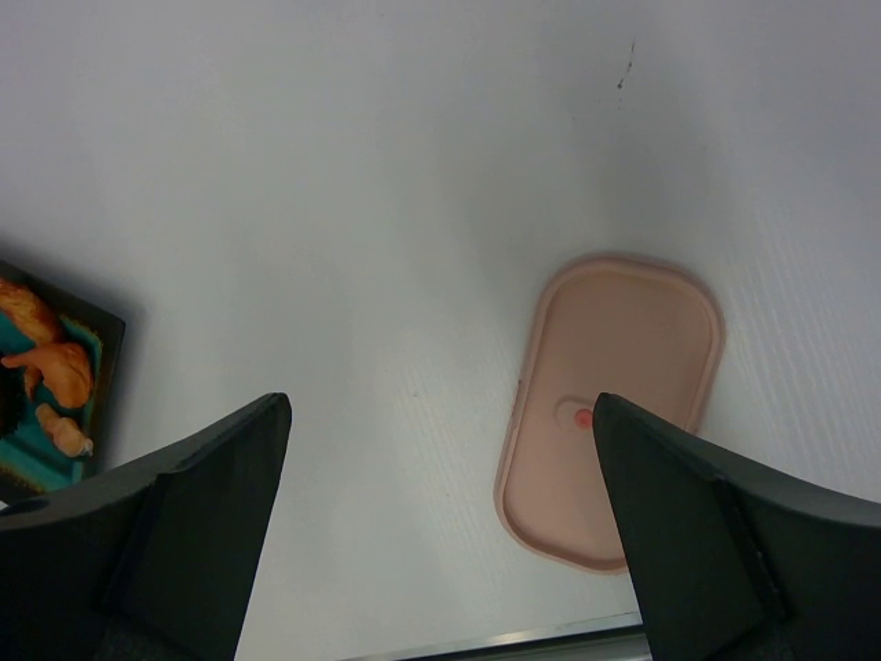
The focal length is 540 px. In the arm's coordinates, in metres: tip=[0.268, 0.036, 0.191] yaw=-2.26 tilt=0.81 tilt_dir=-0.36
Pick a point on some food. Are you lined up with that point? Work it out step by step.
Food: at (65, 434)
Spot straight below the gripper: (541, 334)
Offset right in the image ≈ -0.363 m
Offset up in the image ≈ -0.086 m
Image right, in the arm's axes = (cos(yaw), sin(yaw)) = (cos(-2.26), sin(-2.26)) = (-0.636, -0.772)
Image up, in the arm's axes = (-sin(yaw), cos(yaw)) = (0.772, -0.636)
Move = offset right × image right + offset up × image up = -0.363 × (-0.636, -0.772) + (-0.086) × (0.772, -0.636) = (0.164, 0.335) m
New position = tip + move = (0.268, 0.036) + (0.164, 0.335) = (0.432, 0.371) m
Length of the move = √(0.164² + 0.335²) = 0.373 m
Lined up (within 0.02 m)? 0.373 ≥ 0.02, so no
